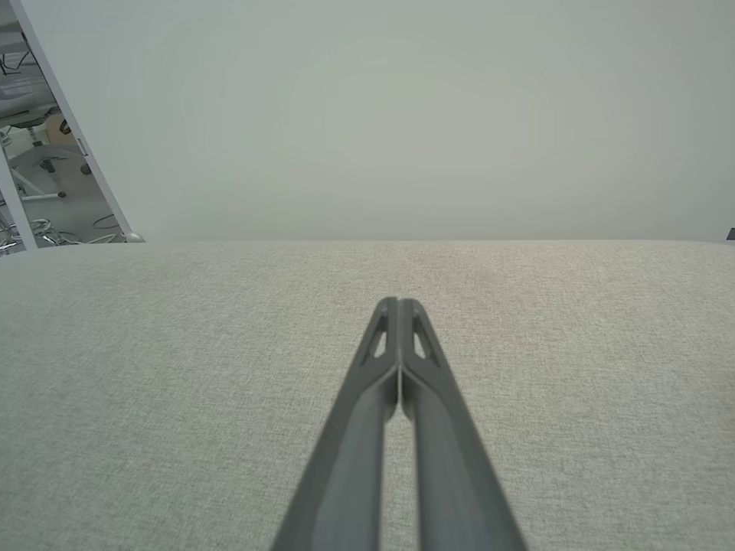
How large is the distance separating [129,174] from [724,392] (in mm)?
959

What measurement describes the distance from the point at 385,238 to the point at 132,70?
52.6 centimetres

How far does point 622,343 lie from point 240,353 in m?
0.290

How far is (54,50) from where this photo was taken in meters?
0.670

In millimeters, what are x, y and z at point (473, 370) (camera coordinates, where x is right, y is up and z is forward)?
(74, -67, 261)

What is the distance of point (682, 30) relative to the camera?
41.7 cm

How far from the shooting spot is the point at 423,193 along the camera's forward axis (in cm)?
63.4

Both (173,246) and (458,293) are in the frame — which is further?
(173,246)

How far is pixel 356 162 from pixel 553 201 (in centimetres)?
32.5

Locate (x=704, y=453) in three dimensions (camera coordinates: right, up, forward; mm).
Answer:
(188, -100, 194)

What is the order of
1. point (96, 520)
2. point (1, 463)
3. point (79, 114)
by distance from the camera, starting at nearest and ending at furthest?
1. point (96, 520)
2. point (1, 463)
3. point (79, 114)

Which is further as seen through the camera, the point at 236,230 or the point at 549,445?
the point at 236,230

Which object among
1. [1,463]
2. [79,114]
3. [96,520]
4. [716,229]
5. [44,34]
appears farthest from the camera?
[79,114]

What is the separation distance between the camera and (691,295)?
0.308 metres

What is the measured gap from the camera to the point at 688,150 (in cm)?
48.5

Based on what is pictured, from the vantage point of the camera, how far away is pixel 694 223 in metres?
0.535

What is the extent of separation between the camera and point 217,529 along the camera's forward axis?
197 mm

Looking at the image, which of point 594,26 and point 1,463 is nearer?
point 1,463

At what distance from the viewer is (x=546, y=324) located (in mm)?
291

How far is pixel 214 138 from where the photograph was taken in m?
0.684

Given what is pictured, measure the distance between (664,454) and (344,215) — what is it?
1.922 ft

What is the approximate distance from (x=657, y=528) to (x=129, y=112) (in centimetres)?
89.4

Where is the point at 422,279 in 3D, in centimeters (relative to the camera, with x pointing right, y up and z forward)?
(5.3, -0.5, 36.5)
